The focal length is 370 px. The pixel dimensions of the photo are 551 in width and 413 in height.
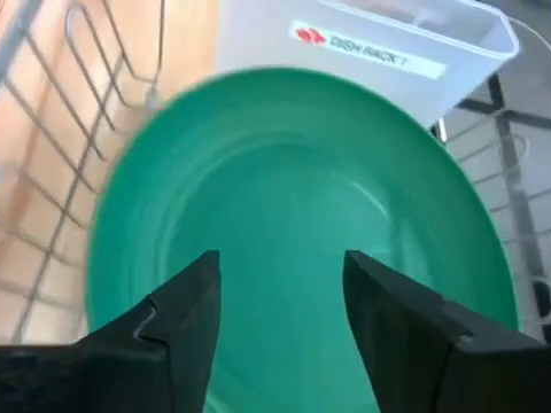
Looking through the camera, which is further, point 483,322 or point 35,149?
point 35,149

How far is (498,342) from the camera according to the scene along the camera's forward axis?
6.1 cm

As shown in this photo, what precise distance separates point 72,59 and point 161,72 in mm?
77

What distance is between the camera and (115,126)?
0.310 meters

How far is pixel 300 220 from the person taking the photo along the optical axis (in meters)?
0.228

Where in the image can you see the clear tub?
(377,59)

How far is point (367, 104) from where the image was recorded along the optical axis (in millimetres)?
235

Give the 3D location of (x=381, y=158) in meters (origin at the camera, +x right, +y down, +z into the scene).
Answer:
(0.067, -0.030, 0.241)

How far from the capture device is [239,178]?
0.718ft

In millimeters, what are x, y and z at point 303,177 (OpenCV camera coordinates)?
(17, -18, 235)

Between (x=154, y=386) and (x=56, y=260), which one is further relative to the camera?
(x=56, y=260)

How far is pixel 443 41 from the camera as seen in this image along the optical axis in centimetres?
23.7

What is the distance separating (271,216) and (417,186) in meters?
0.096

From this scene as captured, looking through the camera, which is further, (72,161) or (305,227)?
(72,161)

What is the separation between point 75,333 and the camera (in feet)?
0.816

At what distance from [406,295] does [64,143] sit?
301mm

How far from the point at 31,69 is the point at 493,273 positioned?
384 mm

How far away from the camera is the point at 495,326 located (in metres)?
0.066
